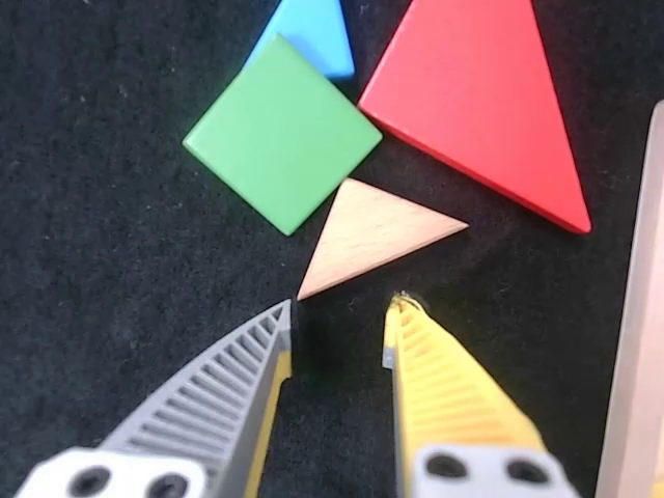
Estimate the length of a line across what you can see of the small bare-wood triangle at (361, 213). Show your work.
Actual size ≈ 2.4 cm
Endpoints: (347, 178), (383, 263)
Apparent size = √((383 - 347)² + (263 - 178)²) = 92 px
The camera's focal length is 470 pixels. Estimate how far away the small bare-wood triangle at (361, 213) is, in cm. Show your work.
Depth = focal length × actual size / apparent size = 470 × 2.4 / 92 = 12.3 cm
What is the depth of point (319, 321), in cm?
13.0
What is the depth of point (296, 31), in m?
0.118
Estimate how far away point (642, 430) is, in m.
0.127
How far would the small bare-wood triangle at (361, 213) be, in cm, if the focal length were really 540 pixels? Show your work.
Depth = focal length × actual size / apparent size = 540 × 2.4 / 92 = 14.1 cm
